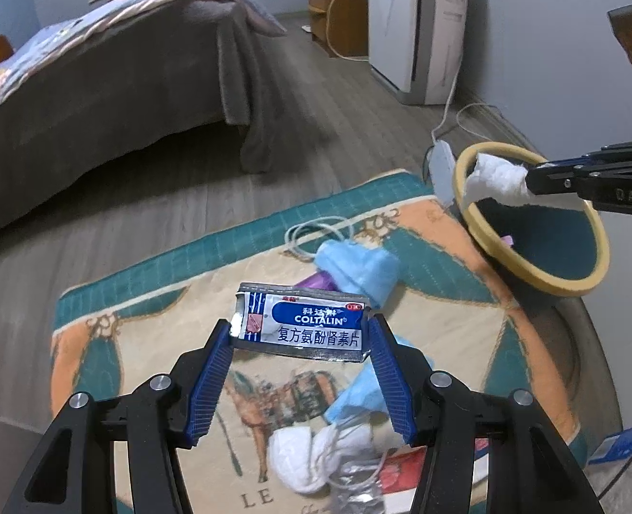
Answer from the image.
[request] What is the depth value of the foil blister pack at [357, 502]?
[A] 14in [B] 29in [C] 6in [D] 3in
[reply] [C] 6in
[request] What is the depth value of the point at [280, 165]?
[A] 14in [B] 62in [C] 30in
[reply] [C] 30in
[request] What is the depth value of the rug at [134, 317]?
[A] 17in [B] 4in [C] 10in [D] 6in
[reply] [C] 10in
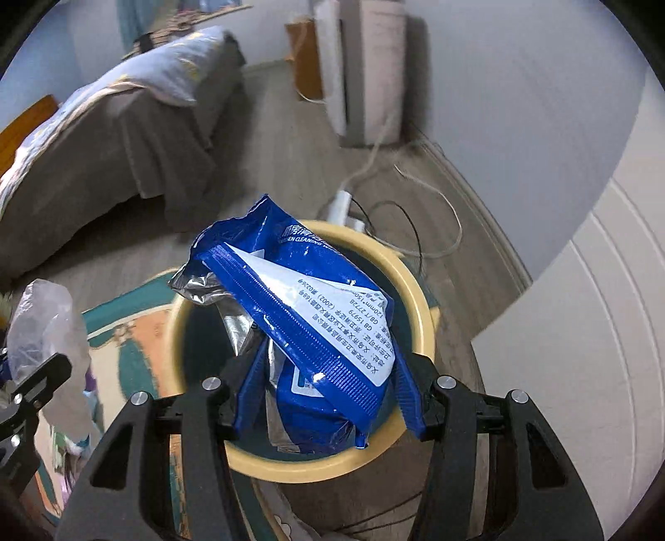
[request] What is the depth value of the blue wipes wrapper at [308, 329]?
[A] 2in [B] 4in
[reply] [B] 4in
[request] What is the depth value of the yellow-rimmed bin at [420, 300]?
[A] 5in [B] 2in [C] 3in [D] 9in
[reply] [D] 9in
[request] What is the depth value of the point at [178, 274]?
[A] 3in [B] 11in [C] 6in
[reply] [C] 6in
